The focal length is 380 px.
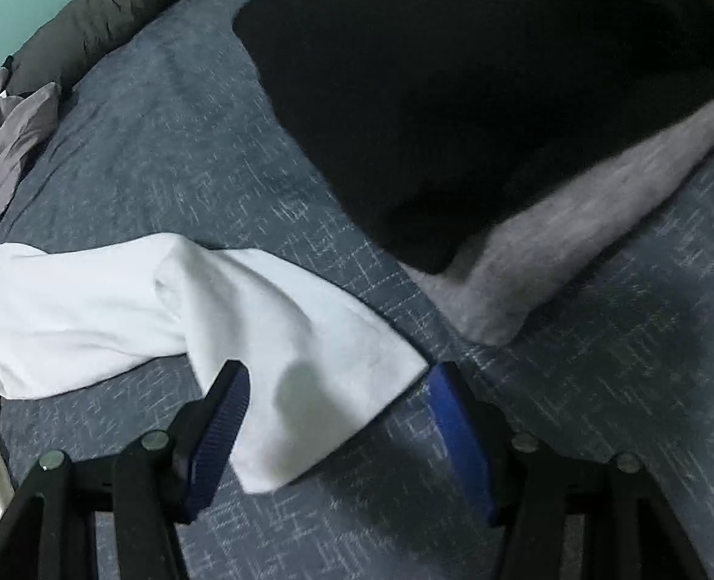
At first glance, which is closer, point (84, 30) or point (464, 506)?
point (464, 506)

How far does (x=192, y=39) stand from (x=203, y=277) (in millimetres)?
421

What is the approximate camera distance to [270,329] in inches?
6.38

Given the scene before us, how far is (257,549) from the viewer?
0.429 feet

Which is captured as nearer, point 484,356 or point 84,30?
point 484,356

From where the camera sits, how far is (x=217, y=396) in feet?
0.306

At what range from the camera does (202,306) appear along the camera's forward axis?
0.165 metres

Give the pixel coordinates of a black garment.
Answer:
(491, 63)

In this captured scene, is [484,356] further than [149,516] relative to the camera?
Yes

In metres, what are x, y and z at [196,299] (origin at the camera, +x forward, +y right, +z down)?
(0.165, -0.076, 0.005)

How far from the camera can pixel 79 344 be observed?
0.694 feet

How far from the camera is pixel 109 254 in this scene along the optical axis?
0.219 meters

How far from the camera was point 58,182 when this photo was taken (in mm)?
344

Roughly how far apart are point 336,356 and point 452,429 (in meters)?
0.068

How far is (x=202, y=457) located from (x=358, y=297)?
10.6cm

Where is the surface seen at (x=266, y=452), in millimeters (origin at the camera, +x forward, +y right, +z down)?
(143, -37, 68)

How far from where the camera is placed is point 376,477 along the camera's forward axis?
0.434ft

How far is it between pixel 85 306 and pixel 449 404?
10.09 inches
